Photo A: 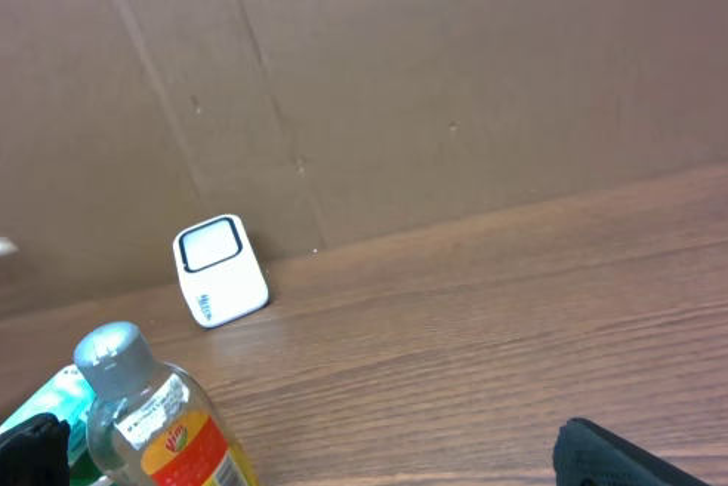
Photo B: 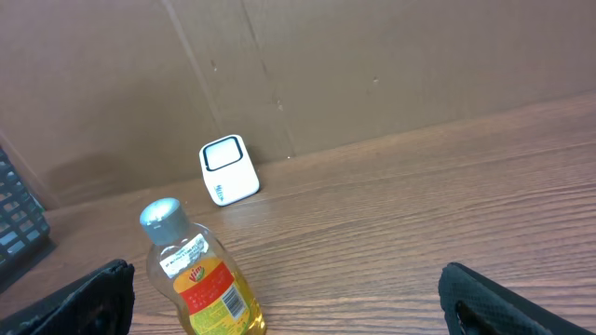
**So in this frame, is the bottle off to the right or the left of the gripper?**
Left.

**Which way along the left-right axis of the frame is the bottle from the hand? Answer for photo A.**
Left.

